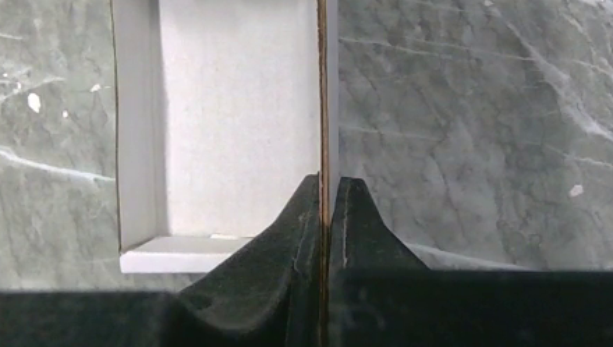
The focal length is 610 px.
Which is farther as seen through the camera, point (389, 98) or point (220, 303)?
point (389, 98)

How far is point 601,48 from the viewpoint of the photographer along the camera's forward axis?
21.8 centimetres

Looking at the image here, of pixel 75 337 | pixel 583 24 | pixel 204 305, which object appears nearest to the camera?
pixel 75 337

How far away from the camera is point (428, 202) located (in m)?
0.235

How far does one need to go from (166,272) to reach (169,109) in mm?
65

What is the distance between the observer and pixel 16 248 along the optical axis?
0.895 ft

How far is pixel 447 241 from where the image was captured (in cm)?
23.4

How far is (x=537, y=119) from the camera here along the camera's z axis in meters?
0.224

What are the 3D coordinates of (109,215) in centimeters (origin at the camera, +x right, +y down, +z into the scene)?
(-8.2, 1.7, 26.3)

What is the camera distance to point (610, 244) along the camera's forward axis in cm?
22.1

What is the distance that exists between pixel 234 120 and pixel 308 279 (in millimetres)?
166

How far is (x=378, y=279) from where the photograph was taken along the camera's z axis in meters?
0.035

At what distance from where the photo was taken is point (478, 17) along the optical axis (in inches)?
8.92

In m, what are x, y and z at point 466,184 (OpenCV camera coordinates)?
(0.062, 0.004, 0.231)

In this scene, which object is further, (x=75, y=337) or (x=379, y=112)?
(x=379, y=112)

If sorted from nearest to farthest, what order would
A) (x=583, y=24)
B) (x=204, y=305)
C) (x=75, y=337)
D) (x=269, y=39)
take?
(x=75, y=337) → (x=204, y=305) → (x=583, y=24) → (x=269, y=39)

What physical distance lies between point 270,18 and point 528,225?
0.130 metres

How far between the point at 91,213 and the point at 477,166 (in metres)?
0.161

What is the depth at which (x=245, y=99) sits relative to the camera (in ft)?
0.808

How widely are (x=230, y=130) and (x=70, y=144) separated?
71mm

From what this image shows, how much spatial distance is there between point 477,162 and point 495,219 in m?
0.023

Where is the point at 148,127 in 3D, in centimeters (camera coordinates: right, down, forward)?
(-6.4, -1.9, 25.1)
